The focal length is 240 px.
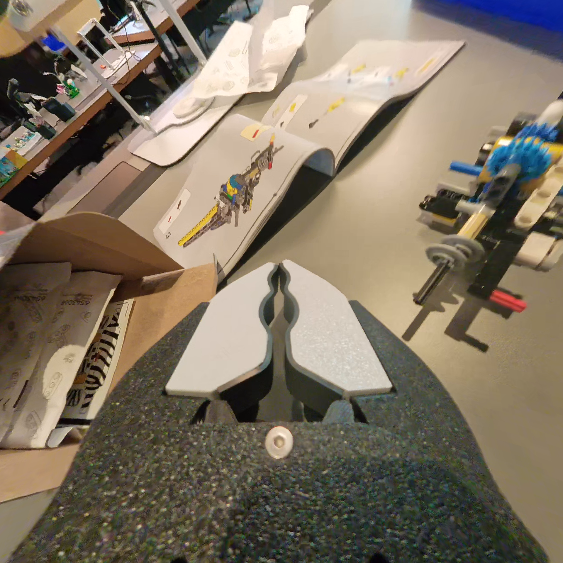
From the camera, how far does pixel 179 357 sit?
0.239 ft

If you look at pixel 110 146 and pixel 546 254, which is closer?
pixel 546 254

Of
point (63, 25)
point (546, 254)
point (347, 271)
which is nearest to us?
point (546, 254)

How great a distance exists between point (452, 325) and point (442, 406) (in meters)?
0.094

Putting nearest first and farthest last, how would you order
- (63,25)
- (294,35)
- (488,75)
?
1. (488,75)
2. (294,35)
3. (63,25)

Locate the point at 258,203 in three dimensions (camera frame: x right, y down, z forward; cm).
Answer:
(-1.9, -6.5, 19.8)

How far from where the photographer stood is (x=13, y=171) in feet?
3.423

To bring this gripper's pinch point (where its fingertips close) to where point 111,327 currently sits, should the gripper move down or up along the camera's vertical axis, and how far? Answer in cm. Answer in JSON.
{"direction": "down", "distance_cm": 5.2}

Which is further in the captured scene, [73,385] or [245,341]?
[73,385]

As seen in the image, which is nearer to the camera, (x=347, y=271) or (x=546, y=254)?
(x=546, y=254)

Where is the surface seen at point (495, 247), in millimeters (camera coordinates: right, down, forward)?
(98, -16, 109)

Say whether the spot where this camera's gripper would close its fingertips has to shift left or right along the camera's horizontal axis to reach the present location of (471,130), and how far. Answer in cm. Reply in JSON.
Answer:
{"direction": "right", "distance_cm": 15.0}

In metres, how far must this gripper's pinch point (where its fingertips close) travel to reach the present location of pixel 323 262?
0.049

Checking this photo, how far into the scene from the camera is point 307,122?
0.771 feet

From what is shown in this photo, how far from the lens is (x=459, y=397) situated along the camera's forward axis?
0.392ft

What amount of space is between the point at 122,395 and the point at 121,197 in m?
0.361

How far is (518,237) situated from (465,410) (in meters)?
0.086

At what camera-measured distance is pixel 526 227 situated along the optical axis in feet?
0.355

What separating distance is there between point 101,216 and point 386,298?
0.196 meters

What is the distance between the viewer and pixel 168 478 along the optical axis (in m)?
0.045

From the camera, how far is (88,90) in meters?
1.285

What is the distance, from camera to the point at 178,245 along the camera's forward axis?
240mm

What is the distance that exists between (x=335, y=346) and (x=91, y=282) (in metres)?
0.240

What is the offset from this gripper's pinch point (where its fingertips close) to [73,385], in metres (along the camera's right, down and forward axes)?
(-0.180, 0.100, 0.062)

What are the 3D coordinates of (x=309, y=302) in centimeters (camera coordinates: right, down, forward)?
(1.1, 0.8, 9.5)

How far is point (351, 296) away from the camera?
0.529ft

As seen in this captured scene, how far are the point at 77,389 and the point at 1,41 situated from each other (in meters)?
0.378
